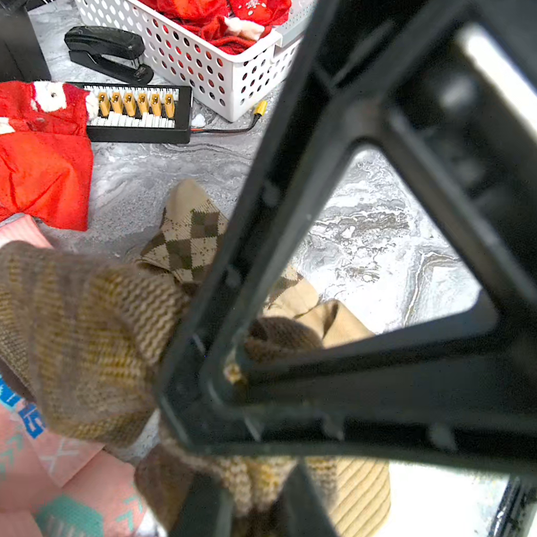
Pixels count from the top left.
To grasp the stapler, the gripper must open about 5 cm.
